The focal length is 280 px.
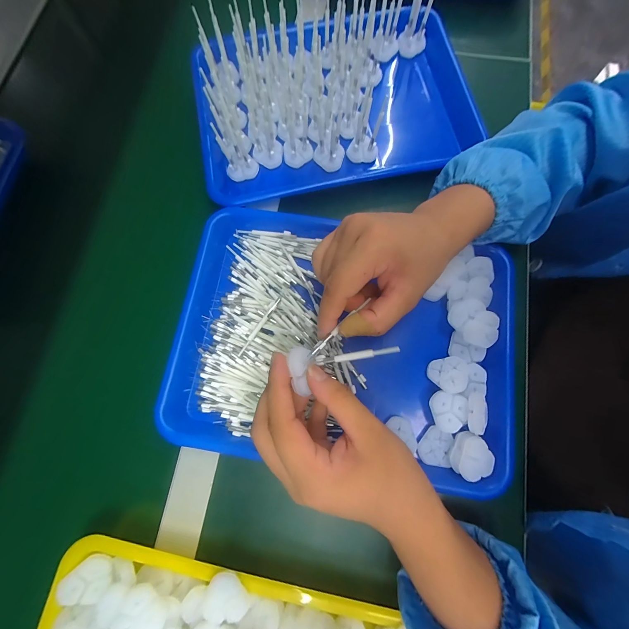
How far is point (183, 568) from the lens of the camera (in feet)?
0.769

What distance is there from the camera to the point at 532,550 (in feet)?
0.835

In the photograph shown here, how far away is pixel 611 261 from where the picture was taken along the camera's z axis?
0.231m

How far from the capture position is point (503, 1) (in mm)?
408

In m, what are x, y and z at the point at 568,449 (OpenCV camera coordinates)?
(0.237, 0.125, 0.258)

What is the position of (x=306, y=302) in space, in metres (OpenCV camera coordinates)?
(-0.008, -0.013, 0.306)

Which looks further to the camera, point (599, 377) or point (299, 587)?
point (599, 377)

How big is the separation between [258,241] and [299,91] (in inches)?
8.15

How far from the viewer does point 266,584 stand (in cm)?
23.1

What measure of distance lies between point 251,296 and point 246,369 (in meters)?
0.079

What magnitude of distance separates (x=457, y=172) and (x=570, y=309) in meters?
0.185

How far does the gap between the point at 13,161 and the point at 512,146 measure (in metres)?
0.585

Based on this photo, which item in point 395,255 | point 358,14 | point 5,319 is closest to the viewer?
point 395,255

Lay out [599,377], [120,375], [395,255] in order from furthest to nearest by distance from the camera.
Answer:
[120,375]
[599,377]
[395,255]

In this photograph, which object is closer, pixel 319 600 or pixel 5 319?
pixel 319 600

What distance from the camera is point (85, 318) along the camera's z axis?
3.555 ft

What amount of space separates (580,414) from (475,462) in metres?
0.115

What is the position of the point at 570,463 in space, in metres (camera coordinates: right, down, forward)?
(0.234, 0.136, 0.254)

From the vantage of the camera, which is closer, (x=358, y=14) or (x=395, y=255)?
(x=395, y=255)

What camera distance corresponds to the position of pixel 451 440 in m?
0.267

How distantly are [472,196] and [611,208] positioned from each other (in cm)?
13.1

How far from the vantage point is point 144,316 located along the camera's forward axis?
1187mm

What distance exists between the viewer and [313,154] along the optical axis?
13.67 inches
